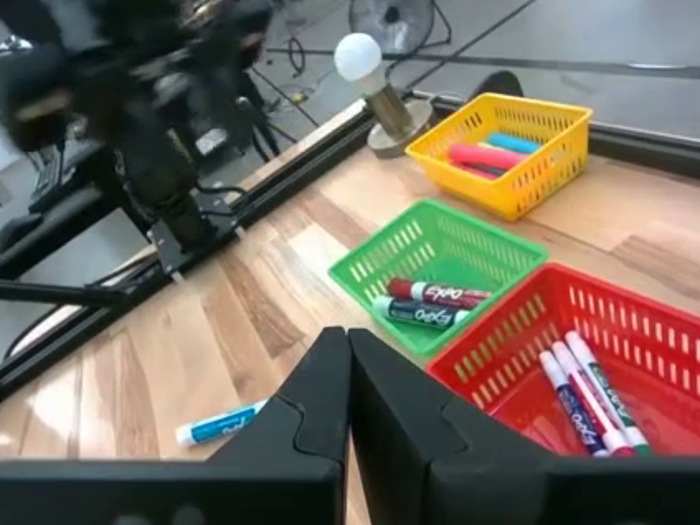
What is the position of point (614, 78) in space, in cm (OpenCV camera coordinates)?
(106.7, -74.9, 227.3)

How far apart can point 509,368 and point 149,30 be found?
0.311 metres

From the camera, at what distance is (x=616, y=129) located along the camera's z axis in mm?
502

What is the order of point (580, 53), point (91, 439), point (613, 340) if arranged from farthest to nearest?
point (580, 53), point (91, 439), point (613, 340)

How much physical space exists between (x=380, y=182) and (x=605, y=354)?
37.4cm

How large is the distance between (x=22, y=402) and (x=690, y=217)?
73.9cm

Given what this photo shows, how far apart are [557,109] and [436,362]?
288mm

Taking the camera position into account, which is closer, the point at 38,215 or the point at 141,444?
the point at 141,444

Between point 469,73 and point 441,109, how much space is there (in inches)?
97.45

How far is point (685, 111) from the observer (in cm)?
191.6

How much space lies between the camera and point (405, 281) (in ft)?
1.520

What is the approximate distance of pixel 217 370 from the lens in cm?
51.9

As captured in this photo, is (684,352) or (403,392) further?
(684,352)

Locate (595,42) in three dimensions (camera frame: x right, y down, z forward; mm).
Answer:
(1127, -1023, 2582)

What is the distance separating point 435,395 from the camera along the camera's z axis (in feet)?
0.251

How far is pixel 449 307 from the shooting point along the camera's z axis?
1.397 feet

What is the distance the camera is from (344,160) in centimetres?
76.1

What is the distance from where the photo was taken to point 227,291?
62.9 centimetres

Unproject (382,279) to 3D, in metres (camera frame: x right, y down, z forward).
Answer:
(0.027, 0.015, 0.483)

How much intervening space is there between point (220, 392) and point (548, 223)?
326 mm

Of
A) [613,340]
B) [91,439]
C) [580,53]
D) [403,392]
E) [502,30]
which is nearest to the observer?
[403,392]

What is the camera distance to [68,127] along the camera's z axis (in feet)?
1.005
